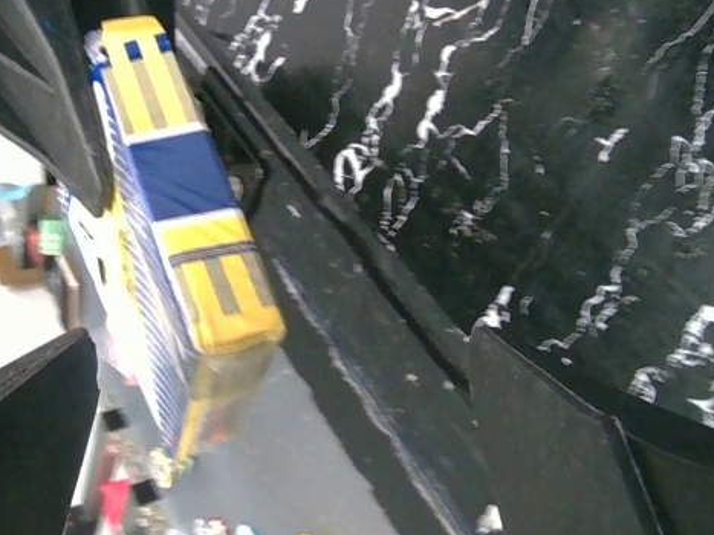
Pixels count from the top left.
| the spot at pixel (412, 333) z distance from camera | 40.9 centimeters |
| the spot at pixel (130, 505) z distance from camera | 80.4 centimeters |
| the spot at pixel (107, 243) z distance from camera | 18.5 centimeters |
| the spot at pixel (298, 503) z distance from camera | 53.6 centimeters |
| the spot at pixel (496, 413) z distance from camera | 13.3 centimeters |
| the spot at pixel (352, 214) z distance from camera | 43.2 centimeters |
